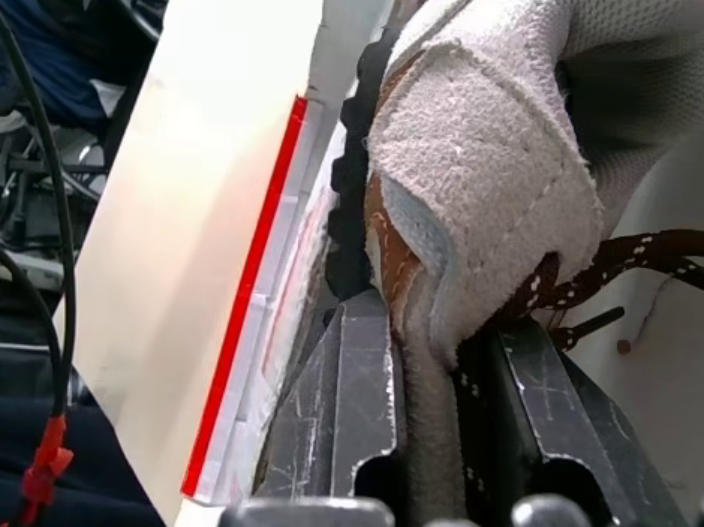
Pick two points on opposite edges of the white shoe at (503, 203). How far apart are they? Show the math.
Actual size ~ 3.3 cm
Opposite edges: (375, 122), (590, 259)
Apparent size = sqrt((590 - 375)**2 + (259 - 122)**2) = 255 px
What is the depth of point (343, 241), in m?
0.106
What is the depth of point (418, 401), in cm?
7.2
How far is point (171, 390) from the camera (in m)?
0.370
